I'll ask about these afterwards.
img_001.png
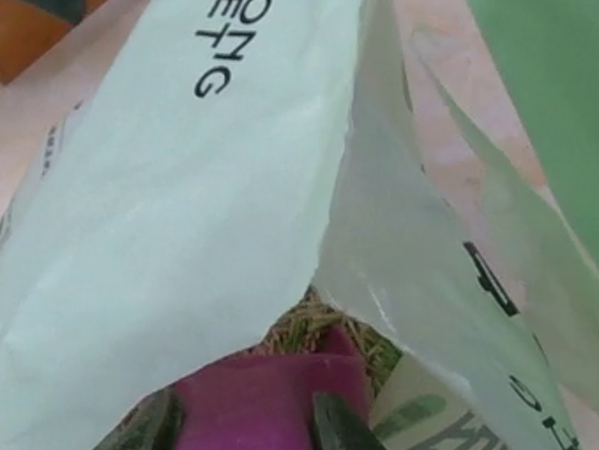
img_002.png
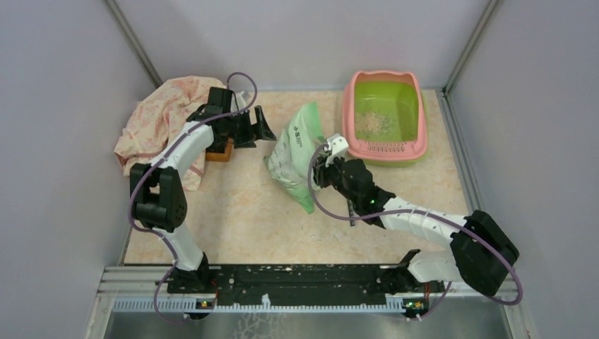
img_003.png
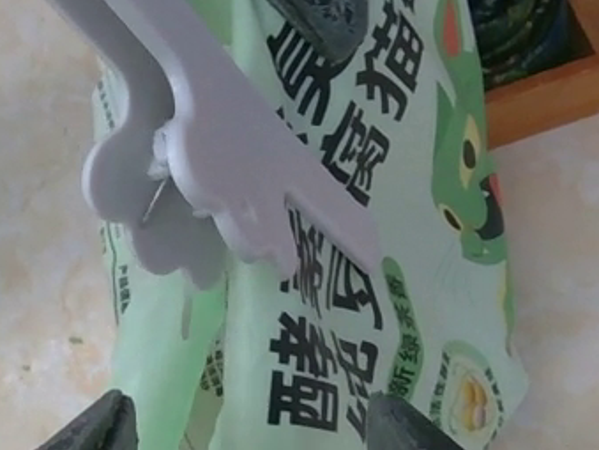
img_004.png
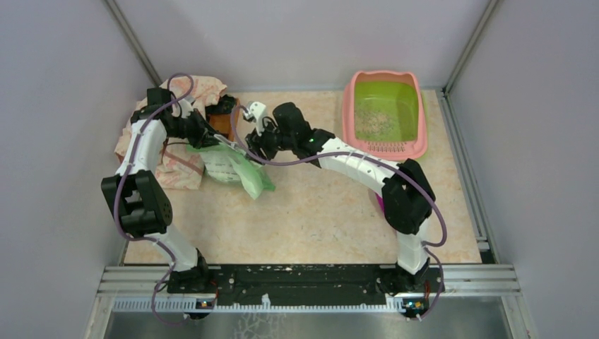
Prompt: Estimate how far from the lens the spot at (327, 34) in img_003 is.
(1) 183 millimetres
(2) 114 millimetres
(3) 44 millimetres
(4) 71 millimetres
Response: 1

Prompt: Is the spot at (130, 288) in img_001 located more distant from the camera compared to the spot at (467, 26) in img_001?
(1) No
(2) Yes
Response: 1

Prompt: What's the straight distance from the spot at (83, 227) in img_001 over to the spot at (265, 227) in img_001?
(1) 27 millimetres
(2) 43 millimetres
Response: 2

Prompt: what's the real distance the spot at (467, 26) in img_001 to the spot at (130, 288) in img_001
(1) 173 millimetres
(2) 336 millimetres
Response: 2

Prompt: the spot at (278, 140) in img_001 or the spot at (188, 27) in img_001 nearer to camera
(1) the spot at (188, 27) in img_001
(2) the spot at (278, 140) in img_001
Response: 2

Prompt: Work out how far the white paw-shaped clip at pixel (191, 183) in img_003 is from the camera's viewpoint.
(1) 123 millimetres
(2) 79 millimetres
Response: 1

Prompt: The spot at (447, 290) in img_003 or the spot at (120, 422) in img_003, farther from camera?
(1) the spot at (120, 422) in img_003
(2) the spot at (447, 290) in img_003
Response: 2

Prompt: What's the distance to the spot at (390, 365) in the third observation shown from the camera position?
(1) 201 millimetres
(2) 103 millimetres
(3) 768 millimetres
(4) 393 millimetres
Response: 1

